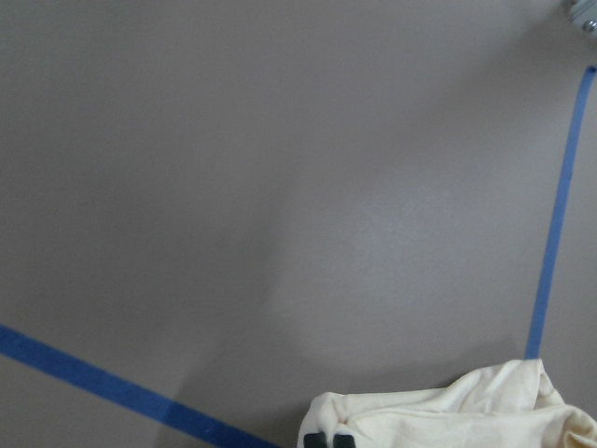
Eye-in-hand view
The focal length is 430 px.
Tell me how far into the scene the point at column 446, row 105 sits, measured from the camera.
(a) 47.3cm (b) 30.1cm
(b) 30.1cm
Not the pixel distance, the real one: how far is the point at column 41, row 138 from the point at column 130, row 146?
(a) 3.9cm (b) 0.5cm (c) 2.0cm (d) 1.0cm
(a) 3.9cm
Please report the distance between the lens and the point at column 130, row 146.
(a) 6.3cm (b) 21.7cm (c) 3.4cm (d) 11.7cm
(b) 21.7cm
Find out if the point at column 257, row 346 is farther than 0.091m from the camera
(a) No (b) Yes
(b) Yes
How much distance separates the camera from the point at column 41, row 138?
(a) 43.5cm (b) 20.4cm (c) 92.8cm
(b) 20.4cm
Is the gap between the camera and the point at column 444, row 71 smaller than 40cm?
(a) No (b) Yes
(b) Yes
